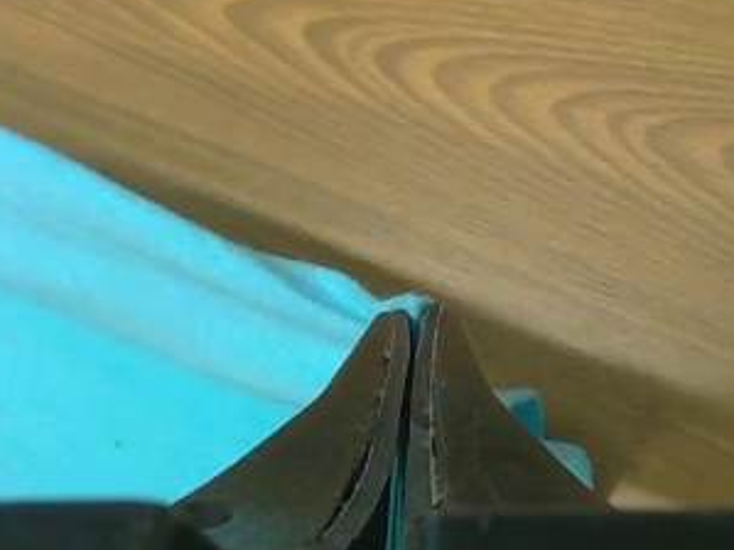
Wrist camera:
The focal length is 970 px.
**From the camera, how far is the point at (497, 295) (centimeters)? Tell me briefly.**
Close to 24.7 centimeters.

**From the camera, how far is the point at (502, 367) (centimeters)? Tell me briefly.**
Close to 24.2 centimeters.

**From the camera, how far is the point at (398, 126) (centimeters)? Tell me briefly.**
Close to 27.4 centimeters.

**From the camera, how far is the point at (357, 497) (centimeters)? Tell me briefly.**
Close to 8.0 centimeters.

